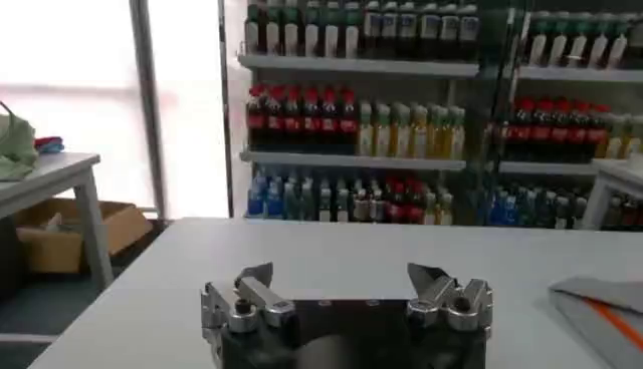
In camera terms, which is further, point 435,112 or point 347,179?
point 347,179

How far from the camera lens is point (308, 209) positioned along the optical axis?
137.0cm

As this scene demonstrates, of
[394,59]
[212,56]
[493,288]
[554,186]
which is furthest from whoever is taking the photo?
[212,56]

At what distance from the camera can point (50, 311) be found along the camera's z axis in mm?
1431

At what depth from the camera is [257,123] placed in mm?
1276

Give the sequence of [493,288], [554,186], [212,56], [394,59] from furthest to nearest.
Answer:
1. [212,56]
2. [554,186]
3. [394,59]
4. [493,288]

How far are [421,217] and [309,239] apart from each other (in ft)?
3.147

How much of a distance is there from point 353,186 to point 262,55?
63.9 cm

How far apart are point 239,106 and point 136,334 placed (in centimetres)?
119.0

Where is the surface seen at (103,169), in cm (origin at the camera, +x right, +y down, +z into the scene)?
(-135.9, -11.7, 204.6)

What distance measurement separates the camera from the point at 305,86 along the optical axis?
4.906 feet

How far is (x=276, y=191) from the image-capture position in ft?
4.466

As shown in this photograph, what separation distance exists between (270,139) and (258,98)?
17.2cm

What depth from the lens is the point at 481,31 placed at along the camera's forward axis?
3.977 feet

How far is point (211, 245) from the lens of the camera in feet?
1.577

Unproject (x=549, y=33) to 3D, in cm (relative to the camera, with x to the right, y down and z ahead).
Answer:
(83.5, -57.3, 121.1)

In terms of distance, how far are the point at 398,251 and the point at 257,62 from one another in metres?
0.988

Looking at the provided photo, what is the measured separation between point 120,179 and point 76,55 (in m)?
0.732

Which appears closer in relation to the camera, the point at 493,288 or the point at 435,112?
the point at 493,288

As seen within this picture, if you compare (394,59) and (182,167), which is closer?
(394,59)

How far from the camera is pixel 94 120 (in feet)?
6.381

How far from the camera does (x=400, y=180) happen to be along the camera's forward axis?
142.5cm

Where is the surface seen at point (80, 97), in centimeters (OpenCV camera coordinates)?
(-139.9, -52.8, 190.3)
